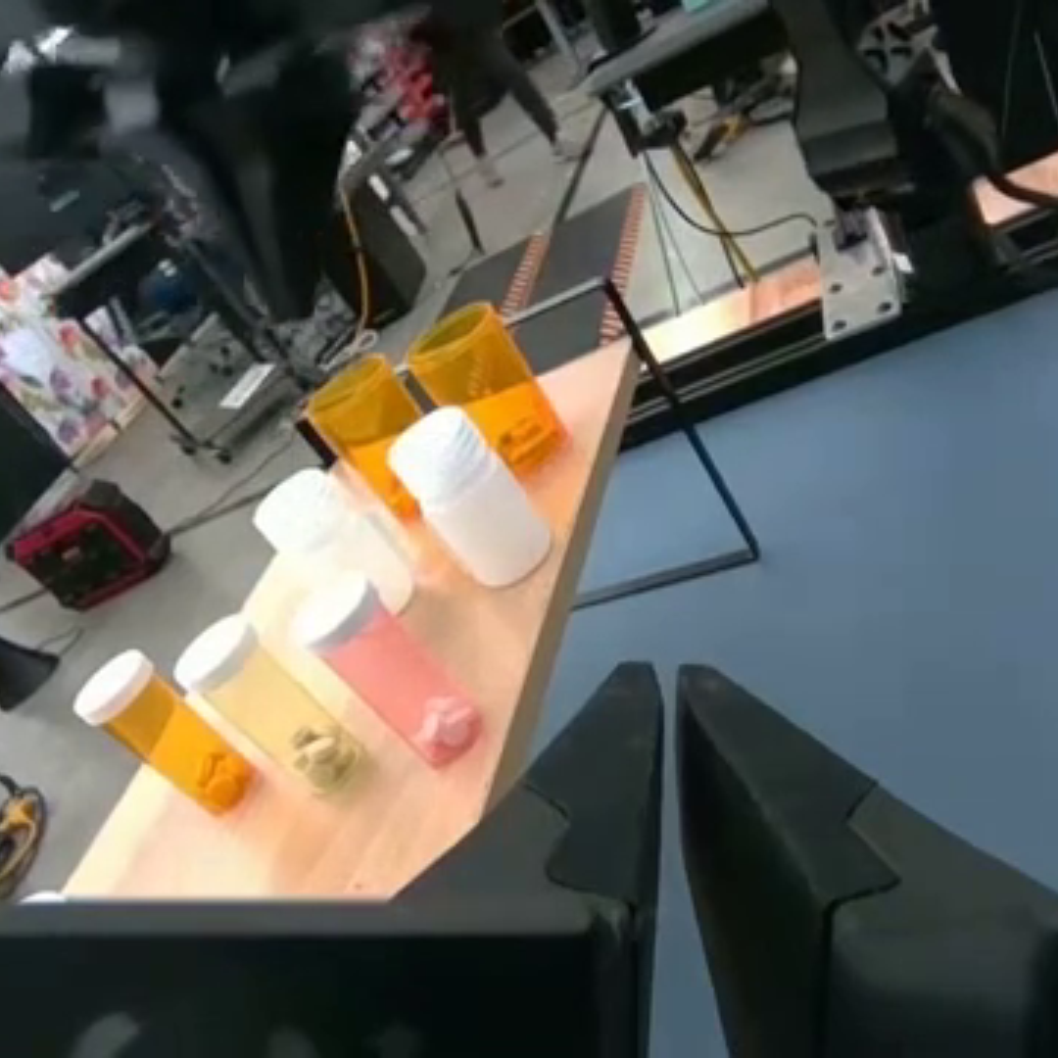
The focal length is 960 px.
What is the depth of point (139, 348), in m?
3.889
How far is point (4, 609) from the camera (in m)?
3.832
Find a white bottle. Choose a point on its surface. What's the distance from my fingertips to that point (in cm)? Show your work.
Where the fingertips would meet: pixel (669, 704), depth: about 11.0 cm
White bottle: pixel (486, 518), depth: about 33.5 cm
Ahead = object depth - fingertip depth = 33.5 - 11.0 = 22.5 cm
Right of the fingertips: about -4.3 cm
Down from the fingertips: about -2.6 cm
Total distance = sqrt(ahead^2 + right^2 + down^2) = sqrt(22.5^2 + (-4.3)^2 + (-2.6)^2) = 23.1 cm
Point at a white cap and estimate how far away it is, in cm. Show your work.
Location: (216, 656)
Opposite edges: (184, 686), (246, 624)
Size in the image = sqrt((246 - 184)^2 + (686 - 624)^2) = 88 px
Physical size: about 2.5 cm
Depth = focal length * physical size / size in the image = 960 * 2.5 / 88 = 27.3 cm
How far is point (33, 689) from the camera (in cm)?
325.5
